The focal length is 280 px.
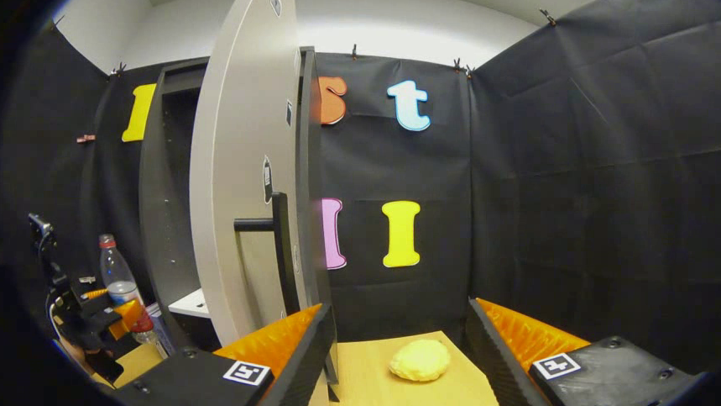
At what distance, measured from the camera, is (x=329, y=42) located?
119.6 cm

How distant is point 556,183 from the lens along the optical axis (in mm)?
712

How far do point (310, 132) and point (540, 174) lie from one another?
77.7 cm

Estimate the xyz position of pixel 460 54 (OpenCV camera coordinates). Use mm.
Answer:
(582, -1018, 1309)

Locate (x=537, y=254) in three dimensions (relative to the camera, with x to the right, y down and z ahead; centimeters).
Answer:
(63.0, 22.6, 80.5)

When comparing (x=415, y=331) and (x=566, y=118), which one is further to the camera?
(x=415, y=331)

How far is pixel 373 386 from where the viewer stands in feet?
2.061

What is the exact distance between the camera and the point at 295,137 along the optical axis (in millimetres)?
494

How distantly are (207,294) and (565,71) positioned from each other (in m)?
1.010

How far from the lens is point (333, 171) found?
113.2 centimetres

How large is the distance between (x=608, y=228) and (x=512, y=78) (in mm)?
767

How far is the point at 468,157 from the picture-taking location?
4.029 feet

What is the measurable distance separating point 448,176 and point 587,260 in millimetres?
767

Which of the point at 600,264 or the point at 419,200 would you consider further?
the point at 419,200

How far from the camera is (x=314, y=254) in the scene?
518 millimetres

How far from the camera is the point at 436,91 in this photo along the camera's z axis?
1.218 metres

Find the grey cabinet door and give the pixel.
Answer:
[247, 153]
